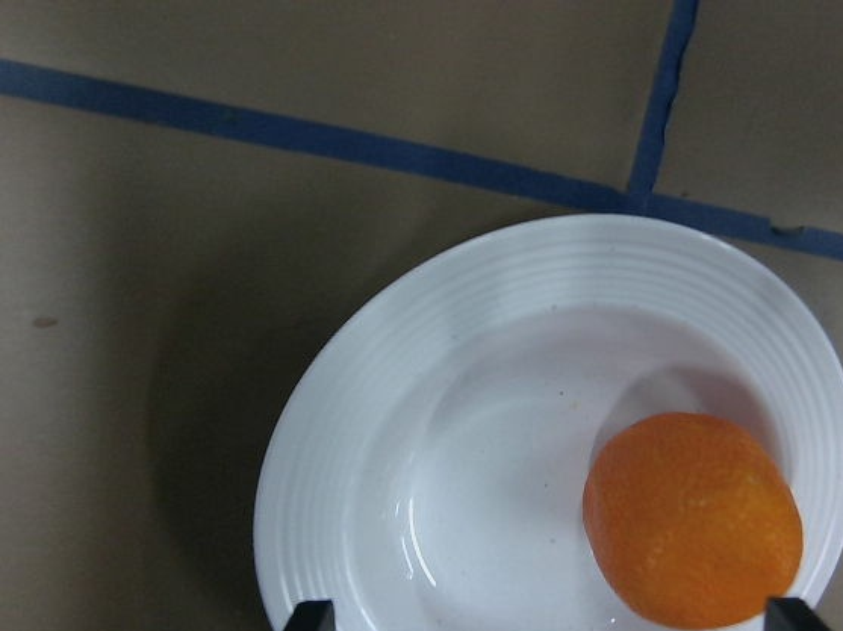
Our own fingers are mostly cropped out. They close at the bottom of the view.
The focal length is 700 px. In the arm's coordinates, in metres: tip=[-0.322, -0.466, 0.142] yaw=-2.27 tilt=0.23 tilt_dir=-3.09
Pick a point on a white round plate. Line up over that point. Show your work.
White round plate: pixel (439, 438)
Going straight down, the gripper lands at: (481, 456)
Gap right in the image ≈ -0.015 m
Gap up in the image ≈ 0.008 m
Image right, in the arm's axes = (cos(yaw), sin(yaw)) = (cos(-2.27), sin(-2.27)) = (-0.644, -0.765)
Image up, in the arm's axes = (-sin(yaw), cos(yaw)) = (0.765, -0.644)
Move = gap right · image right + gap up · image up = -0.015 · (-0.644, -0.765) + 0.008 · (0.765, -0.644) = (0.016, 0.006) m
Target = tip + move = (-0.322, -0.466) + (0.016, 0.006) = (-0.306, -0.460) m
Distance to move = √(0.016² + 0.006²) = 0.017 m
Lined up already (within 0.02 m)? 0.017 < 0.02, so yes
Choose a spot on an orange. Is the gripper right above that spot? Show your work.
Orange: pixel (690, 518)
Going straight down, the gripper lands at: (481, 456)
Gap right in the image ≈ 0.060 m
Gap up in the image ≈ -0.007 m
Image right, in the arm's axes = (cos(yaw), sin(yaw)) = (cos(-2.27), sin(-2.27)) = (-0.644, -0.765)
Image up, in the arm's axes = (-sin(yaw), cos(yaw)) = (0.765, -0.644)
Move = gap right · image right + gap up · image up = 0.060 · (-0.644, -0.765) + (-0.007) · (0.765, -0.644) = (-0.044, -0.041) m
Target = tip + move = (-0.322, -0.466) + (-0.044, -0.041) = (-0.366, -0.507) m
Distance to move = √((-0.044)² + (-0.041)²) = 0.060 m
Lined up (within 0.02 m)? 0.060 ≥ 0.02, so no
